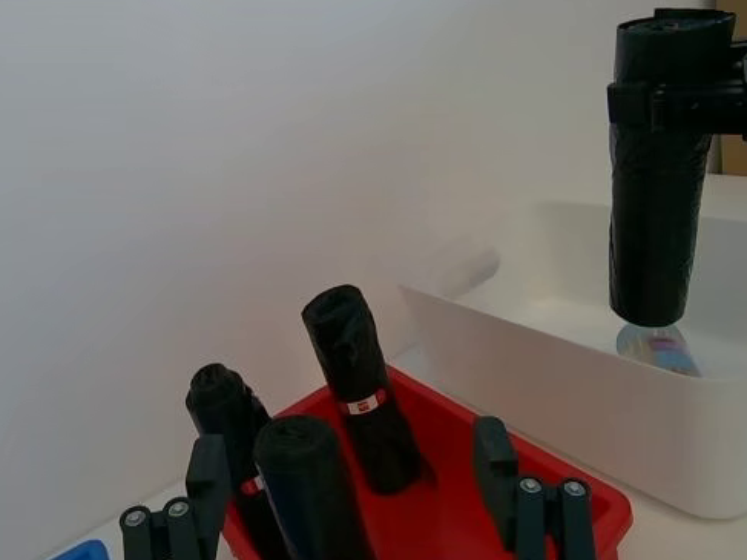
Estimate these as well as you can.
| width across the black roll at pixel [338, 318] | 38 millimetres |
